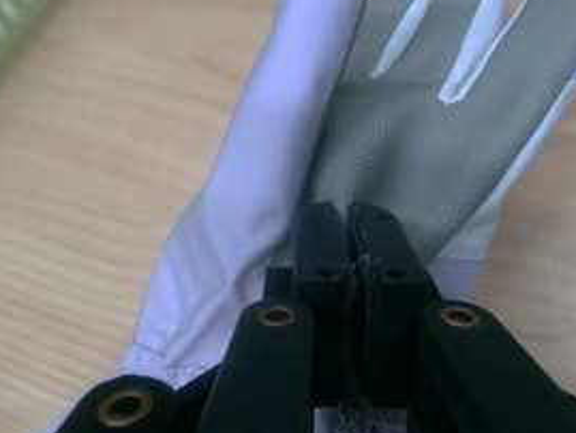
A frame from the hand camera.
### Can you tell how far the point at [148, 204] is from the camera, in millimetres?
It's roughly 209 mm from the lens.

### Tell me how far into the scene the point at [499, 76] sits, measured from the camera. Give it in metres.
Depth: 0.116 m.

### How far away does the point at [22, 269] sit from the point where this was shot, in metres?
Depth: 0.208 m.

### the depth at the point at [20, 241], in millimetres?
Looks like 216 mm.

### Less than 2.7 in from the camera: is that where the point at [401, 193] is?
no

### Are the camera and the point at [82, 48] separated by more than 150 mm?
yes

